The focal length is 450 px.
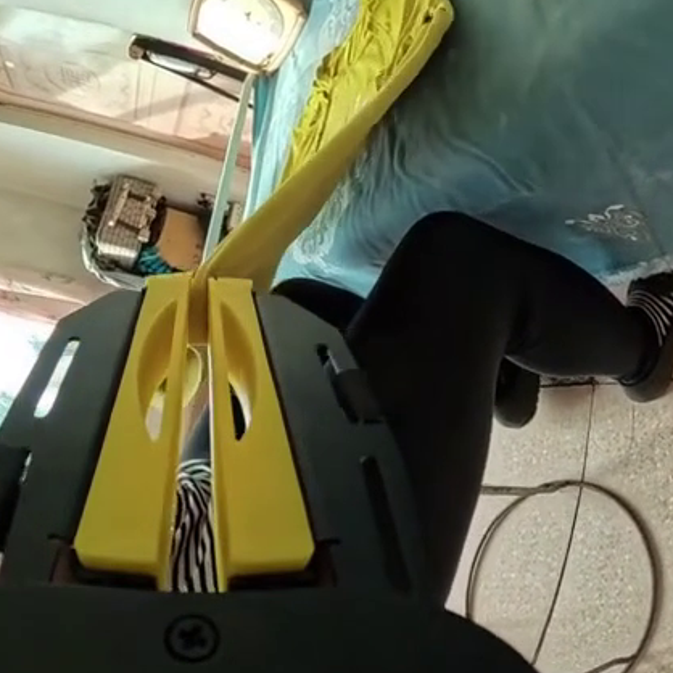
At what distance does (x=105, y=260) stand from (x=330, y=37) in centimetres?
264.9

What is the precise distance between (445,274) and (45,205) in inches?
164.36

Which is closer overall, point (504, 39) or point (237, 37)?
point (504, 39)

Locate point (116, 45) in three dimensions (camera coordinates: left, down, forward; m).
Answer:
(1.048, -1.509, 1.802)

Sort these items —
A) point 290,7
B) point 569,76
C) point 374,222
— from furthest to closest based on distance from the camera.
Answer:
1. point 290,7
2. point 374,222
3. point 569,76

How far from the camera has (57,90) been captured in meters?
2.151

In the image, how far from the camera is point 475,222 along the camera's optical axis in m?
0.536

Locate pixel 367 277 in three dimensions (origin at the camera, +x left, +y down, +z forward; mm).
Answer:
(-66, -118, 924)

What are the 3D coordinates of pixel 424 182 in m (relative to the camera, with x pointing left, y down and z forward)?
(-0.136, -0.218, 0.642)

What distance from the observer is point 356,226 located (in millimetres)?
799

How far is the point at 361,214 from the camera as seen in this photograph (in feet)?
2.552

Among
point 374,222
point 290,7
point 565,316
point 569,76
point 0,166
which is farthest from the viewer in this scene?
point 0,166

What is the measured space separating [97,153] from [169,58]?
1.326 m

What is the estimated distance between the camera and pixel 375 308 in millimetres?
436

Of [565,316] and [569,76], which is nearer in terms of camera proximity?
[569,76]

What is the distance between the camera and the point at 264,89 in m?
1.767

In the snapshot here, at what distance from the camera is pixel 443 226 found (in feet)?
1.685

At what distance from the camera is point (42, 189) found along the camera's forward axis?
3256mm

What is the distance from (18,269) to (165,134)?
6.473 ft

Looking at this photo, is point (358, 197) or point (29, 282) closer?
point (358, 197)

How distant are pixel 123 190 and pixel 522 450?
3.035m

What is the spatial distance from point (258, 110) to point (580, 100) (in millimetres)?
1627

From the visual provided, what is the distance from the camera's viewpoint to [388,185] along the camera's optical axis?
2.348ft
